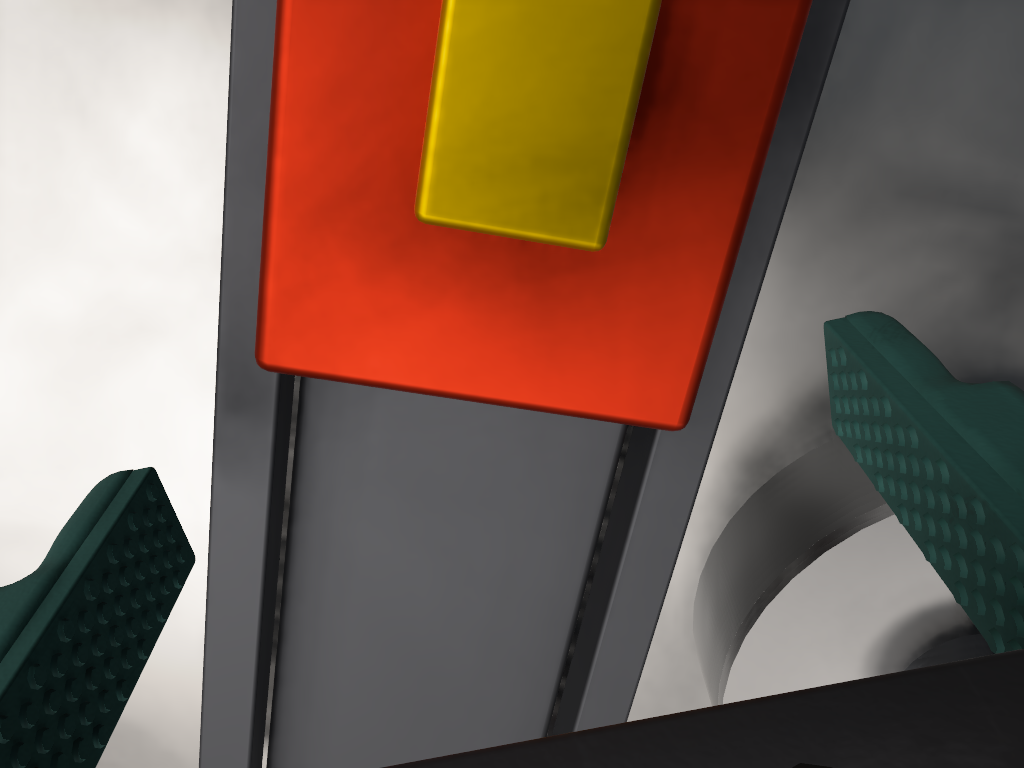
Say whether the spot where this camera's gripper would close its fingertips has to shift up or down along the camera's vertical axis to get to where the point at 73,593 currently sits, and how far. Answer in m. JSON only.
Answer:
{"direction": "down", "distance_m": 0.018}

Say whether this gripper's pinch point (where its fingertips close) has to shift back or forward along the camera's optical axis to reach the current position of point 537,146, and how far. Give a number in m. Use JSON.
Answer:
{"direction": "back", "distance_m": 0.019}

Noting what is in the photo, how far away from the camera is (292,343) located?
158 mm

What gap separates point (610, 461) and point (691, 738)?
0.450 feet

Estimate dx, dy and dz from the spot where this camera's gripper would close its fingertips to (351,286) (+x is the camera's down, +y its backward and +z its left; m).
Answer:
(-0.027, -0.002, 0.024)

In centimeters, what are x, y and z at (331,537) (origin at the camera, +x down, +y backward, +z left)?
(3.4, -20.5, 4.0)

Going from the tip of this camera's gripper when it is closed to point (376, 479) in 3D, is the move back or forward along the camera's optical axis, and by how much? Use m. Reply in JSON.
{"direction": "forward", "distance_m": 0.046}

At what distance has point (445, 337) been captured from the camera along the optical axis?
0.16m

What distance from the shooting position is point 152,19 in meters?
0.17

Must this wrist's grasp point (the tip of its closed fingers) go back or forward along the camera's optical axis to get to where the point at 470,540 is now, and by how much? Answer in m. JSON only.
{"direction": "forward", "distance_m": 0.053}

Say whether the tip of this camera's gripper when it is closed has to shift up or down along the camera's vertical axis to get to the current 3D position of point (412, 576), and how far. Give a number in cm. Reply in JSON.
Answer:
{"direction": "down", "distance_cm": 3.4}

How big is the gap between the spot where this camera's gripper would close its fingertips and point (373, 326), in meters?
0.03

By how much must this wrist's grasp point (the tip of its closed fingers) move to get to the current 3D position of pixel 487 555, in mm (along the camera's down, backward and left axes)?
(29, -55, 2)

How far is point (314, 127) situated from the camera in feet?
0.47

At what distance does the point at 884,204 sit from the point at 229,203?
12.9 cm

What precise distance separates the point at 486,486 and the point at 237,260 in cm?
7.3

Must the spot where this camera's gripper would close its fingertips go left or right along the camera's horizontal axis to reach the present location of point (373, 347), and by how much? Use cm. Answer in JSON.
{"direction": "left", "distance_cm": 2.1}

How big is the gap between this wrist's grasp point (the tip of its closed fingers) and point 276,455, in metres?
0.05

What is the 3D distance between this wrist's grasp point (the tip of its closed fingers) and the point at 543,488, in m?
0.05

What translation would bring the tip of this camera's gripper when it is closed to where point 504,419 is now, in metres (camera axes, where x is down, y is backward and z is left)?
(-0.003, -0.040, -0.002)
